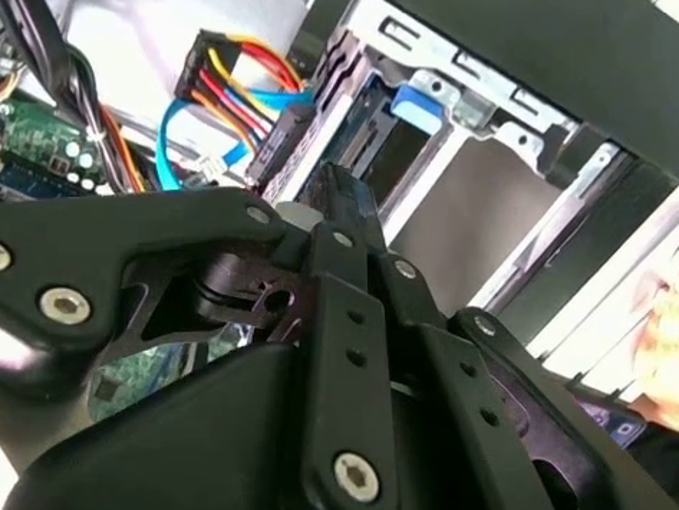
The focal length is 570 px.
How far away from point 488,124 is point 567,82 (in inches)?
1.14

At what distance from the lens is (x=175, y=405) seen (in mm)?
70

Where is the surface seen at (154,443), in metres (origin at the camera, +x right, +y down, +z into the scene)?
(-0.021, 0.021, 0.064)

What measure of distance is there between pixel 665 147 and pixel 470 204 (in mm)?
119

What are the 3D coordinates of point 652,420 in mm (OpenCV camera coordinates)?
(259, 137, 492)

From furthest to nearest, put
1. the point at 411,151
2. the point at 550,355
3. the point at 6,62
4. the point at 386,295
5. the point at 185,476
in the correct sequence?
1. the point at 550,355
2. the point at 6,62
3. the point at 411,151
4. the point at 386,295
5. the point at 185,476

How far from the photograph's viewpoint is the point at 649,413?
0.491m

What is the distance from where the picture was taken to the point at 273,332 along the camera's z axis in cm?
10.8

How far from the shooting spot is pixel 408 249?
347mm

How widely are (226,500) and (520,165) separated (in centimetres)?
23.3

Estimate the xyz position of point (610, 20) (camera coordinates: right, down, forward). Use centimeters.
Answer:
(7.6, -6.6, 16.2)

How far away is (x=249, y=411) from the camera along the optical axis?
0.075 meters

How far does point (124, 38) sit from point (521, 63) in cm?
23.9

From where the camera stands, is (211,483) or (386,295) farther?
(386,295)

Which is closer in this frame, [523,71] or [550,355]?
[523,71]

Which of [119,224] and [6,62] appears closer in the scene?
[119,224]

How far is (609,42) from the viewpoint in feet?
0.540

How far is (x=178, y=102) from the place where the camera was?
18.8 cm

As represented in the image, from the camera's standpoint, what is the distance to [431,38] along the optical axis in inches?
6.46

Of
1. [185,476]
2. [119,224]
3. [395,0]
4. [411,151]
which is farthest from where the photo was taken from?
[411,151]

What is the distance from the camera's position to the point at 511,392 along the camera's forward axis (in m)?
0.114

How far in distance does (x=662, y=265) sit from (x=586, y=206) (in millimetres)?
273
